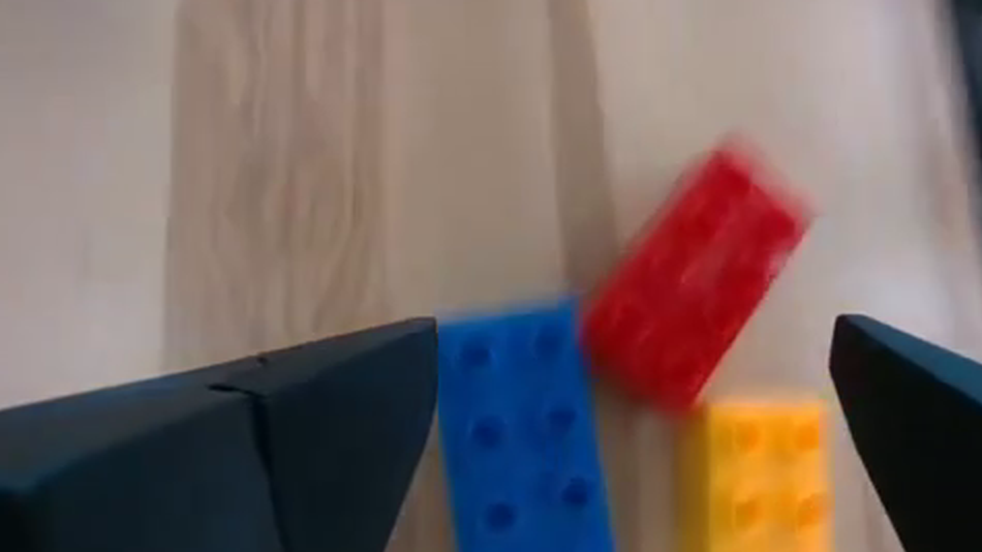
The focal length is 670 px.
Carrying the blue block at <526, 453> to the red block at <695, 276> means a horizontal move to the right in the frame.
In image terms, the vertical direction the red block at <695, 276> must move to reach the yellow block at <757, 495> is down.
Relative to the gripper, the yellow block at <757, 495> is on the right.
The red block at <695, 276> is the target; the vertical direction the blue block at <526, 453> needs to travel in the image is up.
